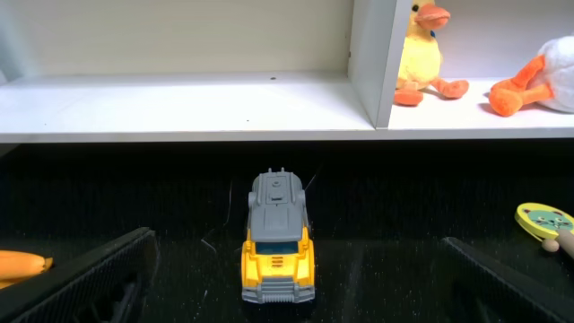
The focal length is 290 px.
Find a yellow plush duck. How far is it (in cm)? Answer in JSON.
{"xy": [421, 61], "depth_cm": 33.1}
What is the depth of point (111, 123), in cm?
32.0
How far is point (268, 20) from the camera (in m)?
0.42
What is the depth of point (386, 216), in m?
0.32
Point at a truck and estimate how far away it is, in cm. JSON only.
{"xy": [278, 251], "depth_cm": 21.8}
